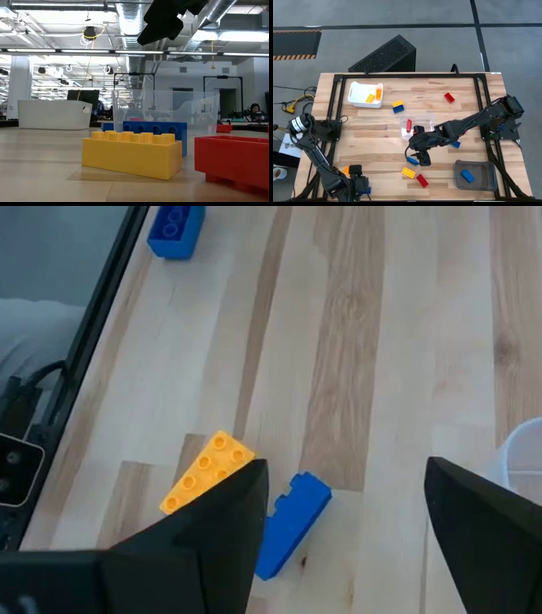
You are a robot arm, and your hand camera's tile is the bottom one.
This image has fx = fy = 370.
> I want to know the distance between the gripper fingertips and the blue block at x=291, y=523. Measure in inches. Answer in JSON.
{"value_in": 4.6}
